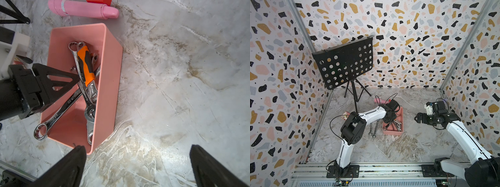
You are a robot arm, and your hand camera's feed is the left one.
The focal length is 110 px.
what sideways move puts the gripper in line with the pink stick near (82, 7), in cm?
left by 15.4 cm
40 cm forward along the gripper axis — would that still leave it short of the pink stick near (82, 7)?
nope
